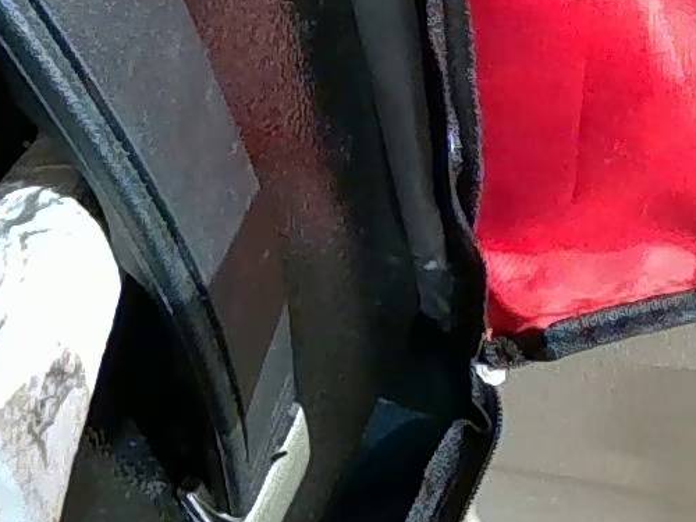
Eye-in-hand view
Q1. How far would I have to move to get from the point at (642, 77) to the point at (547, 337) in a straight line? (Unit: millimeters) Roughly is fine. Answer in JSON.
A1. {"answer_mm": 83}

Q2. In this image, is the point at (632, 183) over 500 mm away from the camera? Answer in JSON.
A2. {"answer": false}

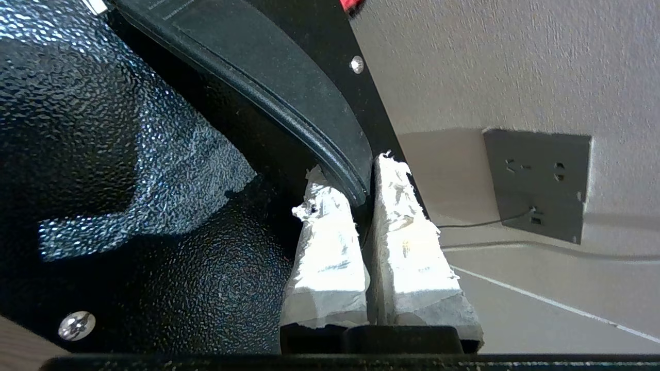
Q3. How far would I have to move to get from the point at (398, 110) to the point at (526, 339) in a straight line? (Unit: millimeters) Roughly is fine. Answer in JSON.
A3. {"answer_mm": 472}

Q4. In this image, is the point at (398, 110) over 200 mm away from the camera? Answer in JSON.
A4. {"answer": true}

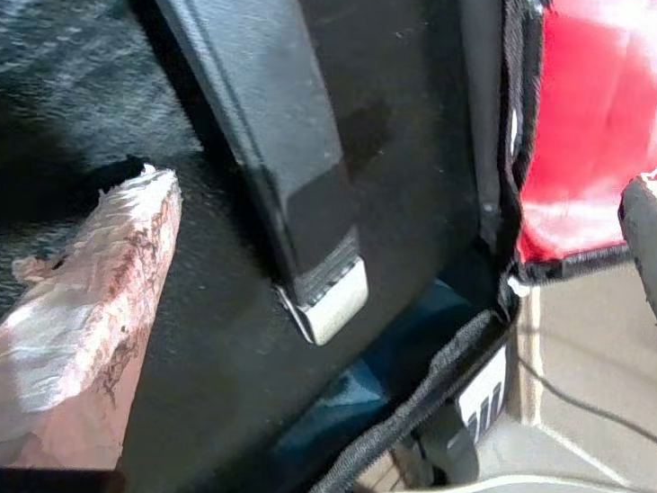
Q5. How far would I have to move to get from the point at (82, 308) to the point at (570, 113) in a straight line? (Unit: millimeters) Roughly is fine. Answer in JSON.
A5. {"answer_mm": 203}

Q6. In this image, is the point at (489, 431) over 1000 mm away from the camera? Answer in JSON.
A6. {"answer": false}

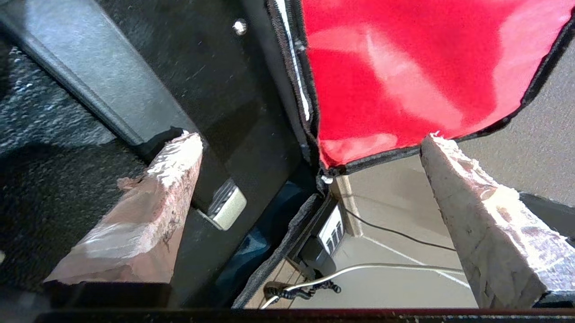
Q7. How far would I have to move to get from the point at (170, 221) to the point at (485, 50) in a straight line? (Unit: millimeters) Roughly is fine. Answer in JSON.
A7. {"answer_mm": 228}

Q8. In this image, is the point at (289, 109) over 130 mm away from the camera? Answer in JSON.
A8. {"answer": true}

